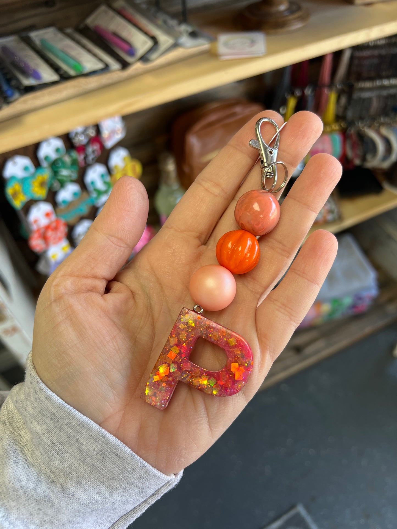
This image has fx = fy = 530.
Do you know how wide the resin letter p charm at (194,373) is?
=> about 1.5 inches
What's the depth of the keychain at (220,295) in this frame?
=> about 9.4 inches
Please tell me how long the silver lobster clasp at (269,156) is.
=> about 1.5 inches
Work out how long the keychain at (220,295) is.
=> about 5.4 inches
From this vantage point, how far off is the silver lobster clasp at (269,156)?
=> about 10.2 inches
